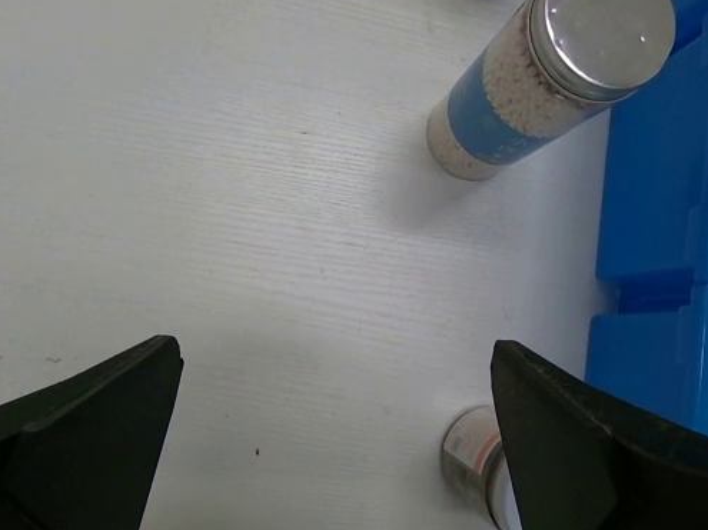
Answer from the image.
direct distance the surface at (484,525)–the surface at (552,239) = 18.8 centimeters.
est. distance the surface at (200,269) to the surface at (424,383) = 15.2 centimeters.
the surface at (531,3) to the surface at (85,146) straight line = 25.1 centimeters.
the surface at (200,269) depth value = 33.1 centimeters.
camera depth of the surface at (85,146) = 32.7 centimeters.
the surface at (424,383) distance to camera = 34.7 centimeters.
